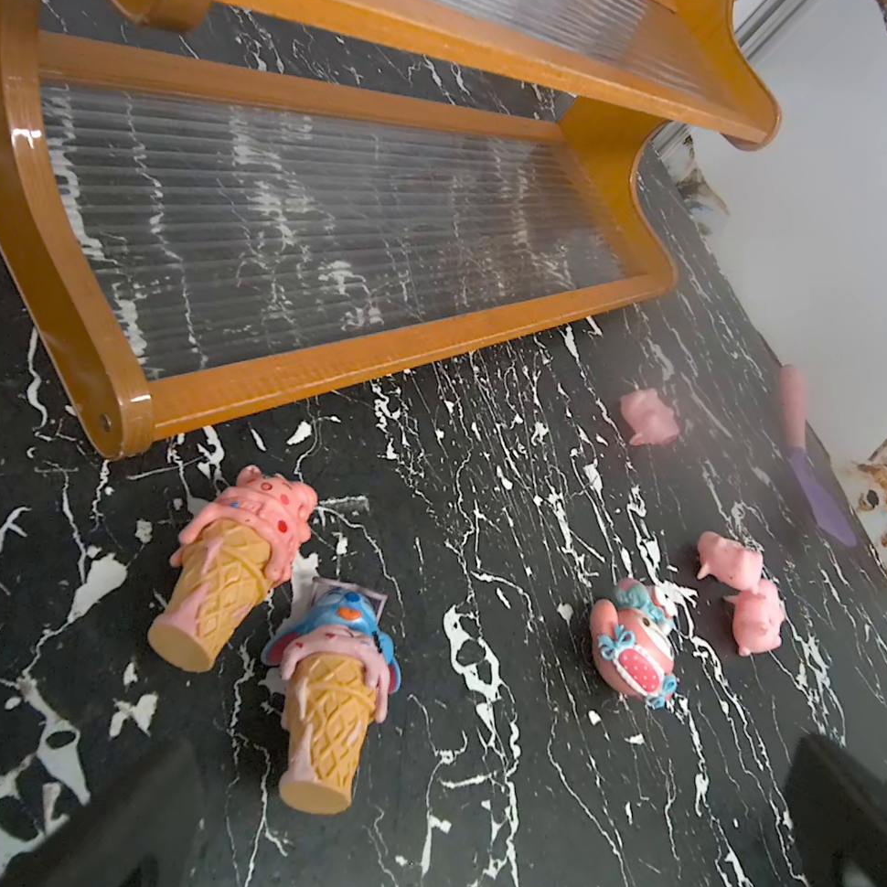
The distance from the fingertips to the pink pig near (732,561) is 362 millimeters.
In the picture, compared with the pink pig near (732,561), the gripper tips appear lower.
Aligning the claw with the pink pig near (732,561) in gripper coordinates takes 160 millimeters right and 180 millimeters down.
